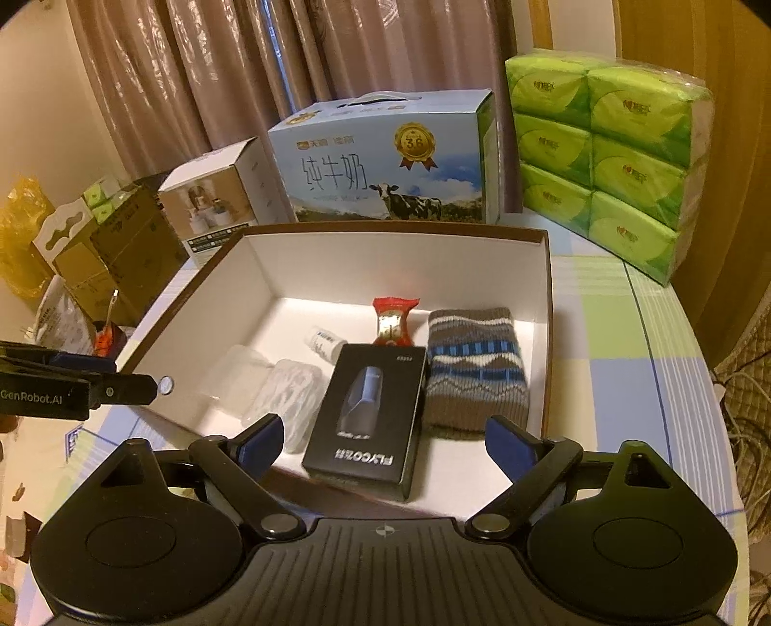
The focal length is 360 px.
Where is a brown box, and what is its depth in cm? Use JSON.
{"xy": [135, 253], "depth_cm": 99.4}
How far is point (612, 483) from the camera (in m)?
0.063
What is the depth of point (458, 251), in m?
0.329
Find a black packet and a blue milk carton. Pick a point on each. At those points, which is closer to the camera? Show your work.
Black packet: at (362, 446), depth ≈ 26.1 cm
Blue milk carton: at (381, 155), depth ≈ 37.9 cm
Comparison: 26.1 < 37.9
Answer: black packet
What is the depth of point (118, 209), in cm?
90.5
